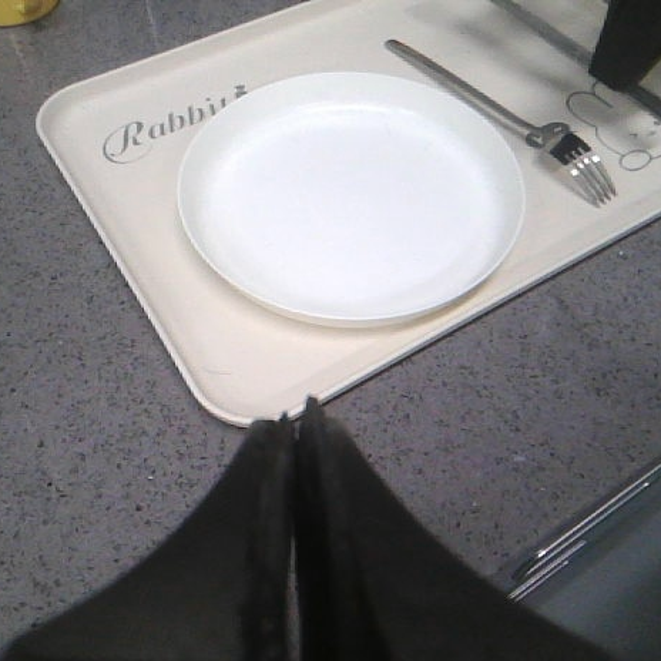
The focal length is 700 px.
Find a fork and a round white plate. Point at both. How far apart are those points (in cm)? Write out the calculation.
Fork: pixel (553, 136), depth ≈ 41.4 cm
Round white plate: pixel (351, 198), depth ≈ 38.7 cm
Difference in the image plane ≈ 12.8 cm
Depth difference = 41.4 − 38.7 = 2.7 cm
Straight-line distance = √(difference in the image plane² + depth difference²) = √(12.8² + 2.7²) = 13.1 cm
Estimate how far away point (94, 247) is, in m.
0.375
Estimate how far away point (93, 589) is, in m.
0.279
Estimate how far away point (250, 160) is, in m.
0.403
